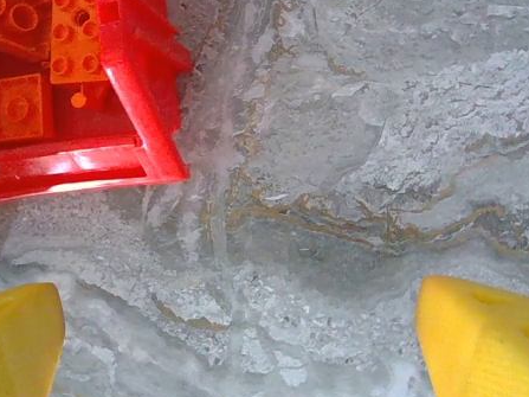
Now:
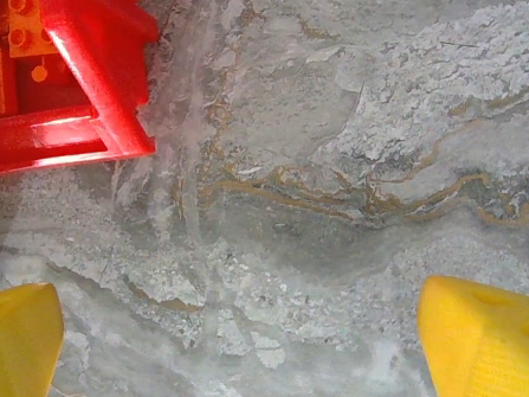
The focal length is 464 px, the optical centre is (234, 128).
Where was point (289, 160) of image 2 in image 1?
[314, 188]
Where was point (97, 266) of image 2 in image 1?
[126, 284]
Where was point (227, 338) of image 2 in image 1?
[251, 356]
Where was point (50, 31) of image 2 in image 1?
[107, 67]
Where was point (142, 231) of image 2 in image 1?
[171, 252]
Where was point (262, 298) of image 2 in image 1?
[285, 318]
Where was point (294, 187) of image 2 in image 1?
[318, 214]
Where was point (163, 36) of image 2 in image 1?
[196, 67]
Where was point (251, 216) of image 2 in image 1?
[277, 240]
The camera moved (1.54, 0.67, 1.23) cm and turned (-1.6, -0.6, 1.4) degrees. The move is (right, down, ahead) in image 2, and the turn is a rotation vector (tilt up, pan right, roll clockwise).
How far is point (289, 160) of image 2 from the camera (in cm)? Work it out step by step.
Match in image 1: (314, 188)
Lens distortion: small
With the camera's turn undone = (314, 188) rotated by (1.6, 0.6, -1.4) degrees = (320, 173)
Parallax in x = 320 − 289 = 31 px
Pixels from centre = 320 − 234 = 86 px
Depth = (focal length × move right − pixels from centre × move ahead) ÷ parallax = (464 × 1.54 − 86 × 1.23) ÷ 31 = (714.56 − 105.78) ÷ 31 = 608.78 ÷ 31 = 19.6 cm
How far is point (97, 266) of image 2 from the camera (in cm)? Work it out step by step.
Match in image 1: (126, 284)
Lens distortion: small
With the camera's turn undone = (126, 284) rotated by (1.6, 0.6, -1.4) degrees = (136, 272)
Parallax in x = 136 − 97 = 39 px
Pixels from centre = 136 − 234 = -98 px
Depth = (focal length × move right − pixels from centre × move ahead) ÷ parallax = (464 × 1.54 − (-98) × 1.23) ÷ 39 = (714.56 − (-120.54)) ÷ 39 = 835.1 ÷ 39 = 21.4 cm
